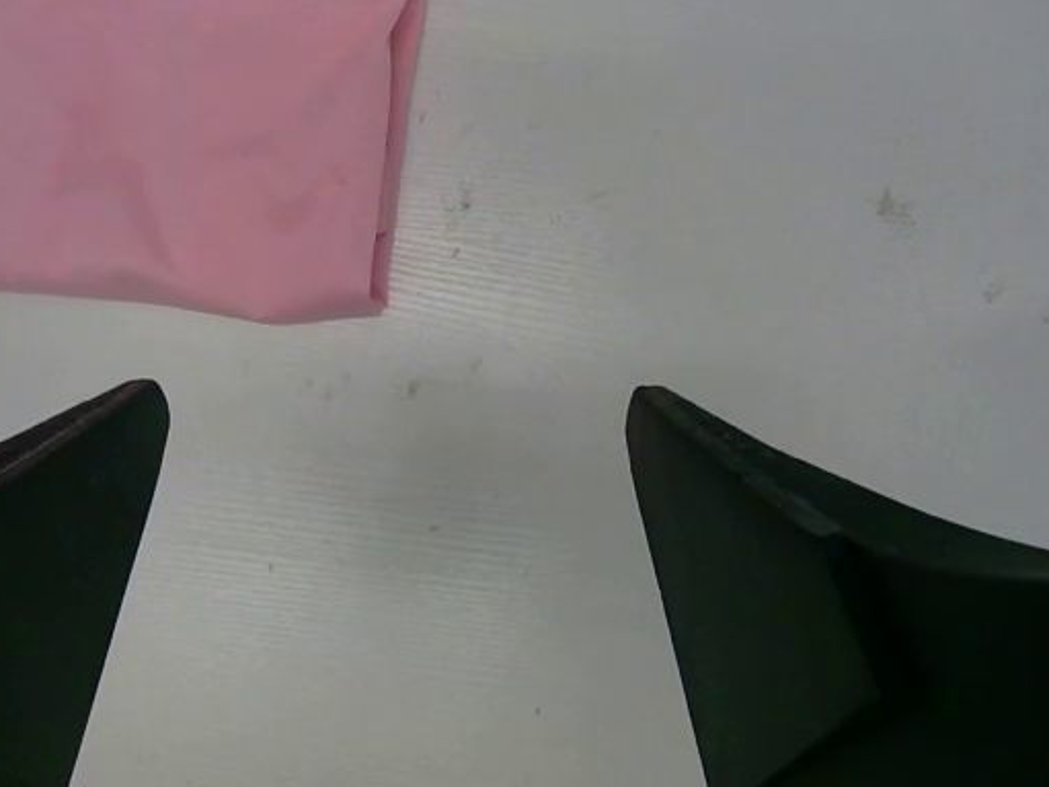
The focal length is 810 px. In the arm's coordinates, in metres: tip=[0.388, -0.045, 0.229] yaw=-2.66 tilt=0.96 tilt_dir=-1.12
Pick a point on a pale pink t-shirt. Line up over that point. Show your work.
Pale pink t-shirt: at (107, 77)
Going straight down, the gripper lands at: (397, 382)
Error right in the image: about -0.126 m
Error up in the image: about 0.131 m
Image right, in the arm's axes = (cos(yaw), sin(yaw)) = (cos(-2.66), sin(-2.66)) = (-0.886, -0.463)
Image up, in the arm's axes = (-sin(yaw), cos(yaw)) = (0.463, -0.886)
Move = error right * image right + error up * image up = -0.126 * (-0.886, -0.463) + 0.131 * (0.463, -0.886) = (0.172, -0.058) m
Target = tip + move = (0.388, -0.045) + (0.172, -0.058) = (0.560, -0.103) m
Length of the move = sqrt(0.172^2 + (-0.058)^2) = 0.182 m
Lined up before the move (within 0.02 m)? 0.182 >= 0.02, so no
